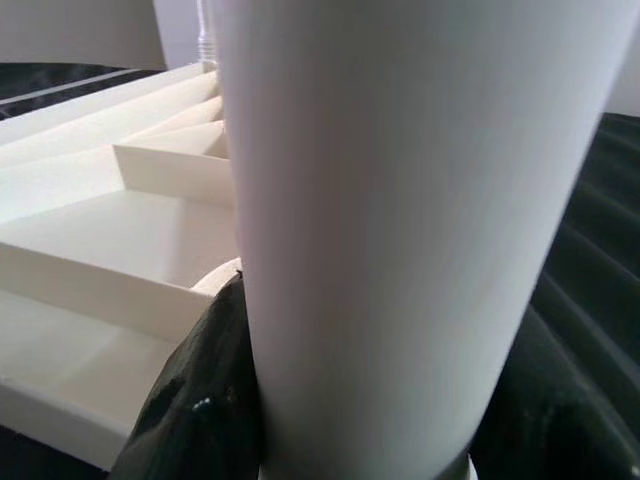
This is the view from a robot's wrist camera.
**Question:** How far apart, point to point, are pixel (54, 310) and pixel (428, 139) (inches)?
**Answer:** Approximately 7.8 inches.

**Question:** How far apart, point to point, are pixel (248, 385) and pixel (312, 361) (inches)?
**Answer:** Approximately 0.5 inches.

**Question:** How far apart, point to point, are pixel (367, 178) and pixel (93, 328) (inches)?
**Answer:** Approximately 6.8 inches.

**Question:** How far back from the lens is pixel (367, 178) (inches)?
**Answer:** I'd estimate 2.0 inches.

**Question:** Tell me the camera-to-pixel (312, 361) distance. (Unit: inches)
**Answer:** Around 2.1 inches.

